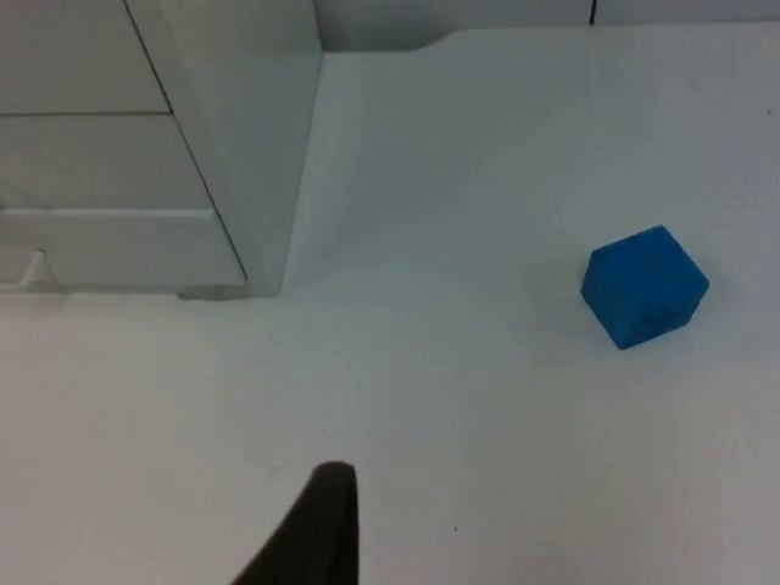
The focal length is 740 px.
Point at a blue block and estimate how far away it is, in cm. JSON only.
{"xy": [645, 287], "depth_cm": 44.2}
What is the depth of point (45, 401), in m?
0.492
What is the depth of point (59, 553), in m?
0.435
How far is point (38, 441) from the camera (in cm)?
47.7
